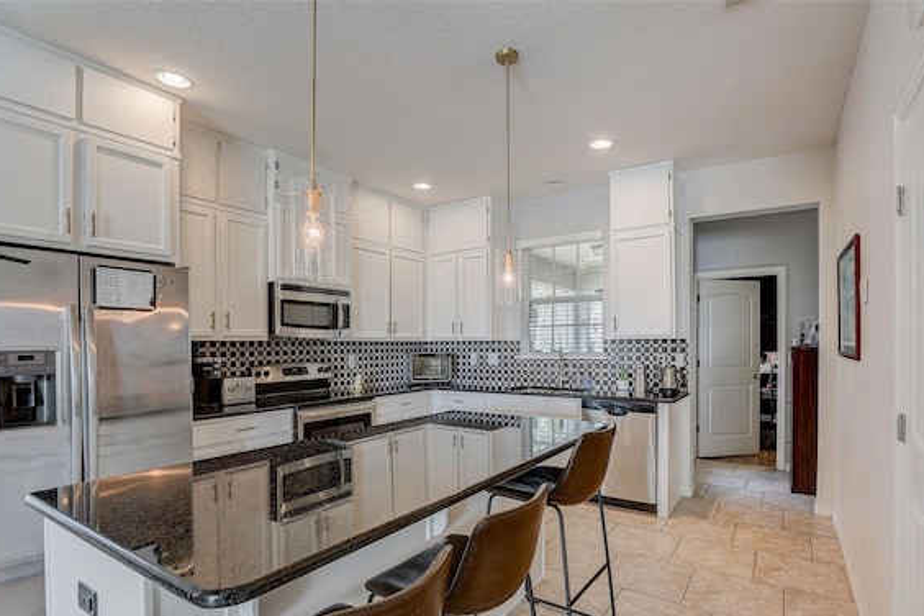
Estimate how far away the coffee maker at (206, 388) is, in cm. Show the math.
Opposite edges: (207, 361), (209, 414)
Real span ≈ 35.4 cm
Span in pixels = sqrt((209 - 207)^2 + (414 - 361)^2) = 53 px
Focal length ≈ 490 px
Depth = focal length * real span / span in pixels = 490 * 35.4 / 53 = 327.3 cm
